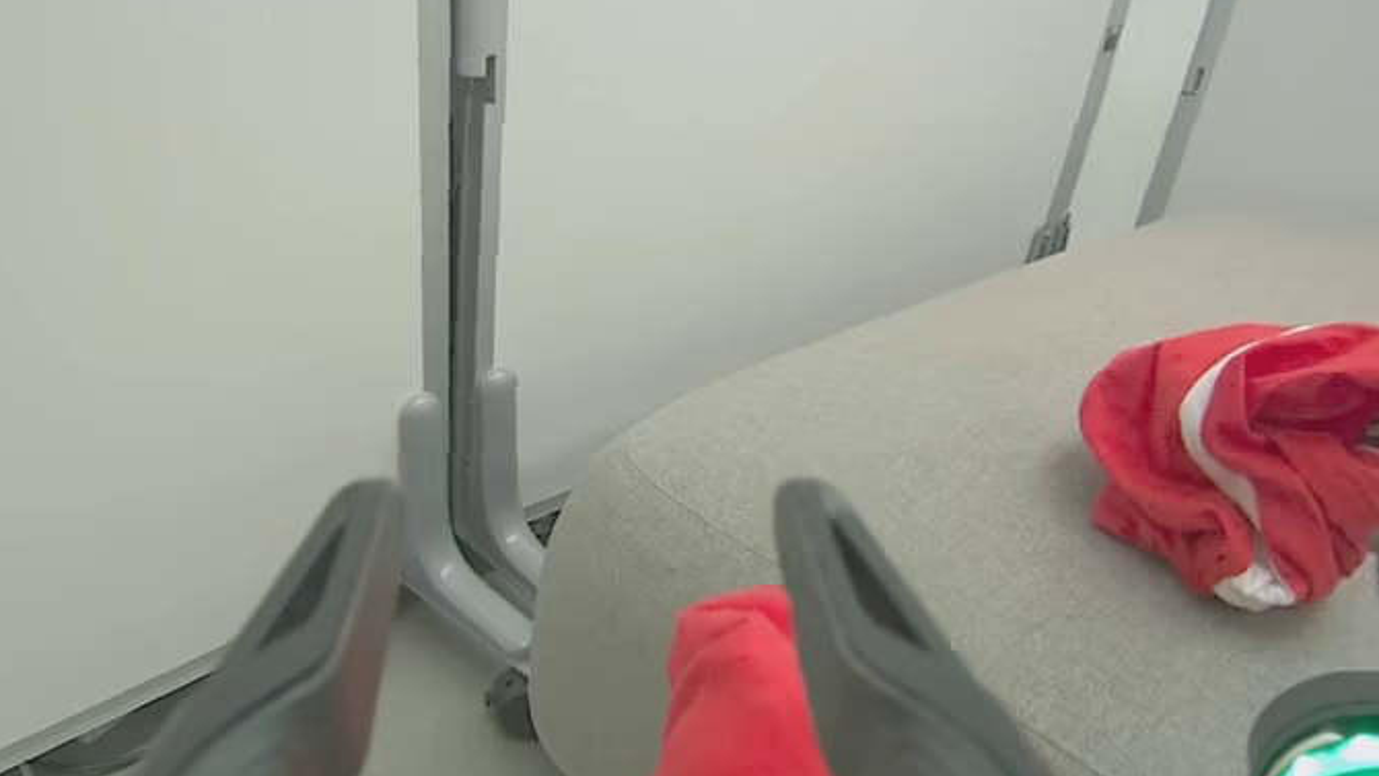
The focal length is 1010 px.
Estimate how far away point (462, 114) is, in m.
0.739
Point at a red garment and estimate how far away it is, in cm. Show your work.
Pixel: (1285, 441)
Opposite edges: (1264, 325), (1302, 603)
Apparent span = √((1302 − 1264)² + (603 − 325)²) = 281 px
Real span ≈ 11.6 cm
Depth = focal length × real span ÷ apparent span = 1010 × 11.6 ÷ 281 = 41.7 cm
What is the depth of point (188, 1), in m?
0.571
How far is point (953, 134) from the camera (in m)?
1.235
